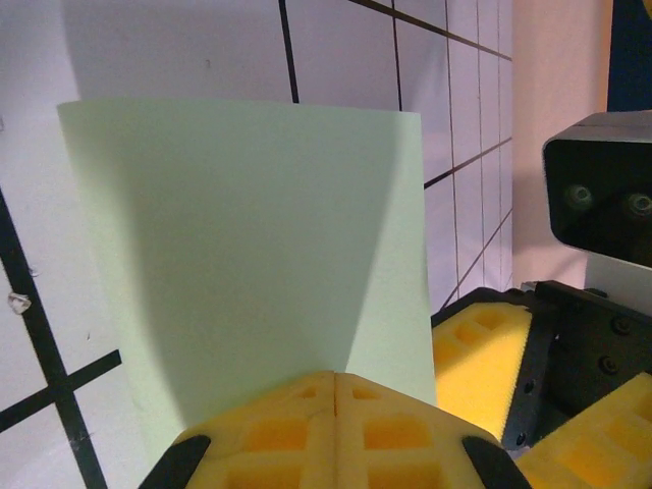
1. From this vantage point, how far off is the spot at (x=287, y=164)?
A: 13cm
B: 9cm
B: 9cm
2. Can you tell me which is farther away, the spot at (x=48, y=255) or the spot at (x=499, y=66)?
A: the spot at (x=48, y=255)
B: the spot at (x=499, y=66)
B: the spot at (x=499, y=66)
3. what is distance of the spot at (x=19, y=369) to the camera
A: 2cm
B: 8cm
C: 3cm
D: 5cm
B: 8cm
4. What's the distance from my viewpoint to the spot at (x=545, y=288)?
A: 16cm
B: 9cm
A: 16cm
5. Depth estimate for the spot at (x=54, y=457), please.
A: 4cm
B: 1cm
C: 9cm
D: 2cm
C: 9cm
